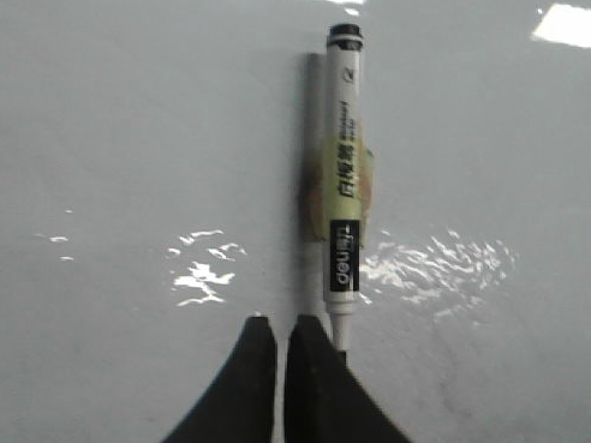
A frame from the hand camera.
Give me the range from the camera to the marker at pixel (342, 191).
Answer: About 23.0 cm
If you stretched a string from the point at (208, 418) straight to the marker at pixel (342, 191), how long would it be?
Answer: About 15.8 cm
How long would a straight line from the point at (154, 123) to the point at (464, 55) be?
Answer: About 15.8 cm
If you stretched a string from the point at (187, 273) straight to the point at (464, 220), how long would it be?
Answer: About 14.0 cm
